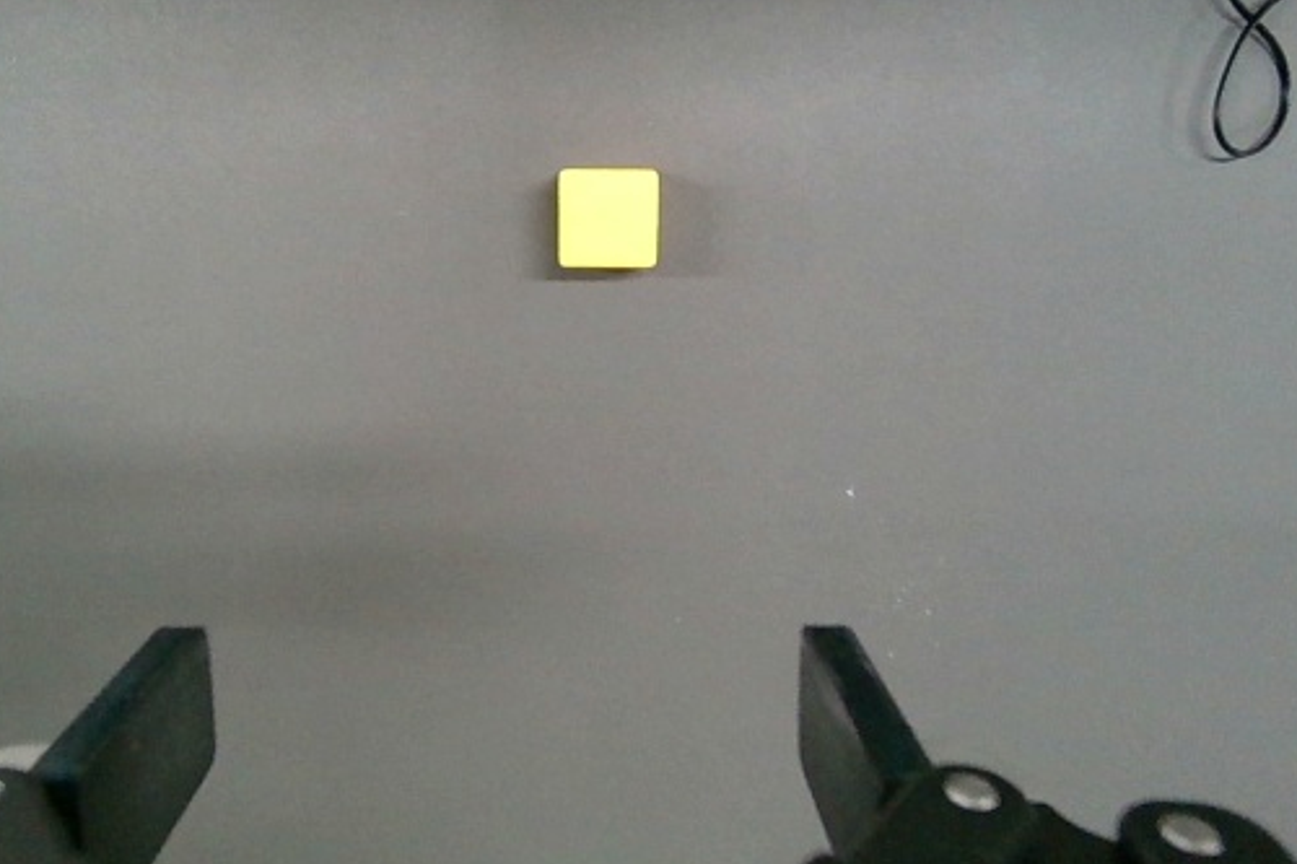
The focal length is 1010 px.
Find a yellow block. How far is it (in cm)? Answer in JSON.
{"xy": [610, 216], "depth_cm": 51.2}
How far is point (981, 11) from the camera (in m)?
0.537
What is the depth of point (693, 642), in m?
0.591
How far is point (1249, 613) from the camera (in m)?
0.574
